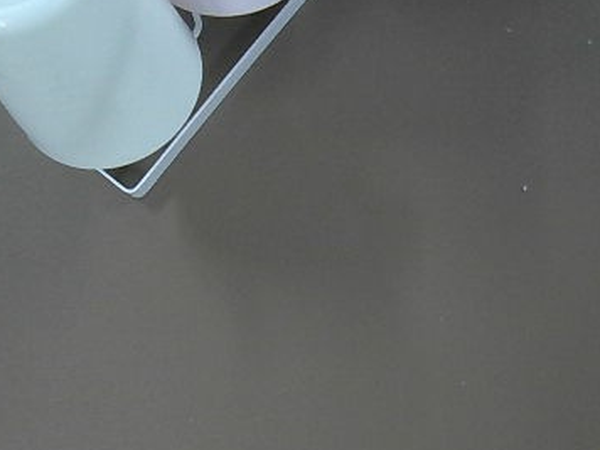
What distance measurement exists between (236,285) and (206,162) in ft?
0.204

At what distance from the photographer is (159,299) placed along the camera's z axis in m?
0.381

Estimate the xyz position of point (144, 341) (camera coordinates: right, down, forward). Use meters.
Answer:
(-0.076, 0.057, 0.379)

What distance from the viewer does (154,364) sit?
0.377 m

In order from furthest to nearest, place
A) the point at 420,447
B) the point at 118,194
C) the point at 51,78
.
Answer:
the point at 118,194
the point at 420,447
the point at 51,78

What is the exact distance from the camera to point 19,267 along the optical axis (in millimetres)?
388

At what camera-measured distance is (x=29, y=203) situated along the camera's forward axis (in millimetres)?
391

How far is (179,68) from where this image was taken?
289 mm

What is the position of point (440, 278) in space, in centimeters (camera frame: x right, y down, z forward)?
(6.7, 2.6, 37.3)

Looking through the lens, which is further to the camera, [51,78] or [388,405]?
[388,405]

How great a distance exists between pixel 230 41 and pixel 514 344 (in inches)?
7.93

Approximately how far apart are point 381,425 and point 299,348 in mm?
54

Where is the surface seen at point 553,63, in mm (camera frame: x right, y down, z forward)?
(122, -77, 383)

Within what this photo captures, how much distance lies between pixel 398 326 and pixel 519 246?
0.226ft

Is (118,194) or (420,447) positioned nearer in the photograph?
(420,447)

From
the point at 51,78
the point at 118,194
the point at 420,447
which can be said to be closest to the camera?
the point at 51,78

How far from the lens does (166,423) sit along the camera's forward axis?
0.372 m

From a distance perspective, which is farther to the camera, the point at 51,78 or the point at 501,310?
the point at 501,310

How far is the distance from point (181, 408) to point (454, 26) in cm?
22.7

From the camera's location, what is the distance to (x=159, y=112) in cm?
28.9

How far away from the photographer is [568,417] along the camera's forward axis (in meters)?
0.361

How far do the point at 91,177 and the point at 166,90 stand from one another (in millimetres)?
122

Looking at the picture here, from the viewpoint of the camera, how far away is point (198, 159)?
38.9 cm
